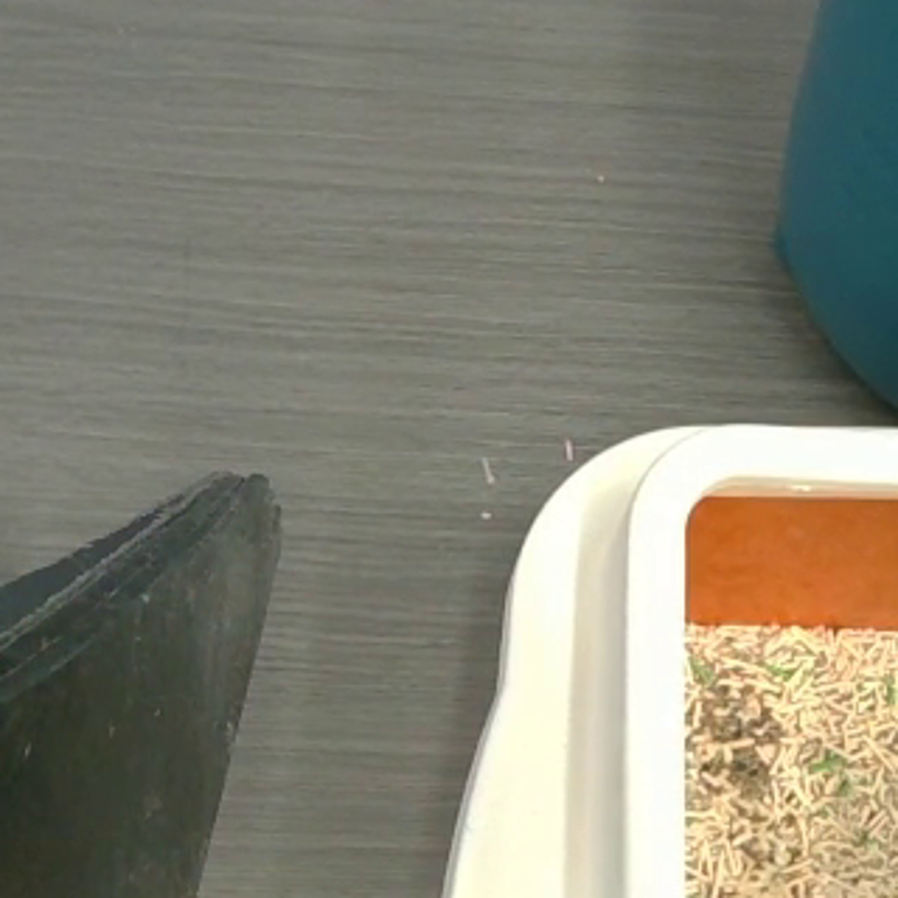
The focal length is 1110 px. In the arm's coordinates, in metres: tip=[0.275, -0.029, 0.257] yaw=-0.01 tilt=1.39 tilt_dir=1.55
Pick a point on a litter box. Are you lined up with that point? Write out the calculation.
Litter box: at (596, 655)
Where the gripper would land if it went straight down: (553, 705)
Offset right in the image ≈ 0.009 m
Offset up in the image ≈ 0.008 m
Image right, in the arm's axes = (cos(yaw), sin(yaw)) = (cos(-0.01), sin(-0.01)) = (1.000, -0.010)
Image up, in the arm's axes = (-sin(yaw), cos(yaw)) = (0.010, 1.000)
Move = offset right * image right + offset up * image up = 0.009 * (1.000, -0.010) + 0.008 * (0.010, 1.000) = (0.009, 0.008) m
Goal = tip + move = (0.275, -0.029) + (0.009, 0.008) = (0.284, -0.021) m
Distance to move = sqrt(0.009^2 + 0.008^2) = 0.012 m
Lined up (within 0.02 m)? 0.012 < 0.02, so yes
